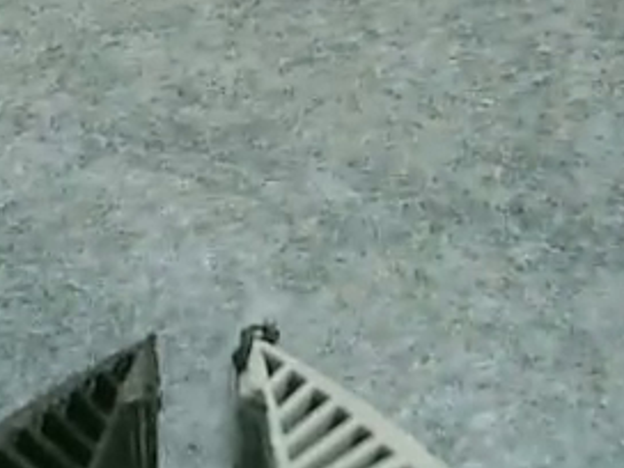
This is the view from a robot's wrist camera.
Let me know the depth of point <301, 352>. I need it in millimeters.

About 205 mm.

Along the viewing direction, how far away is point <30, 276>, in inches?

About 8.7 in.

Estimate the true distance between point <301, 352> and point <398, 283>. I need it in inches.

About 1.0 in.

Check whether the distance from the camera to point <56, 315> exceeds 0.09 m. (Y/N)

Y.

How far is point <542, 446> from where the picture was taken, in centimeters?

About 19.2 cm.

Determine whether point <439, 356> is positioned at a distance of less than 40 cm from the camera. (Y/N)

Y.

